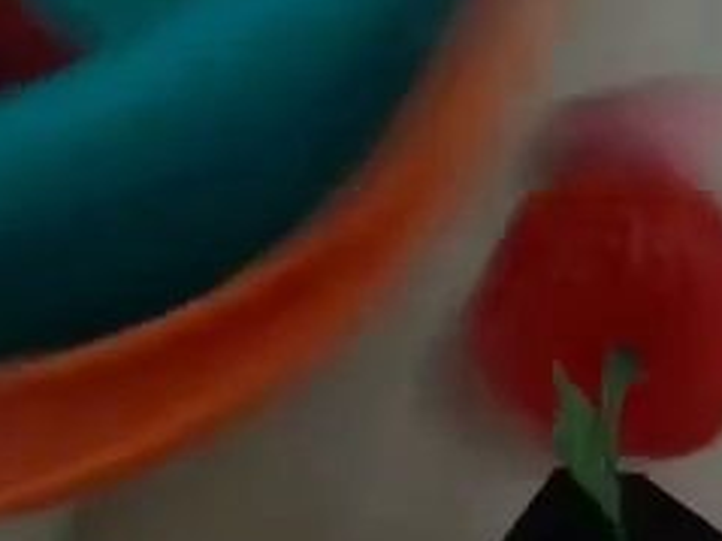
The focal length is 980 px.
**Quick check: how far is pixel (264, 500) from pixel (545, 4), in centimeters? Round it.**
About 10 cm

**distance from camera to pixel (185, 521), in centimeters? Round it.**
About 14 cm

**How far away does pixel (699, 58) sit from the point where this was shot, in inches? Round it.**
About 7 in

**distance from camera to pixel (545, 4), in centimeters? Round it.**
About 17 cm

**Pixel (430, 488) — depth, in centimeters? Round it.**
About 14 cm

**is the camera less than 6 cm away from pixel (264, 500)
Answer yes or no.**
No

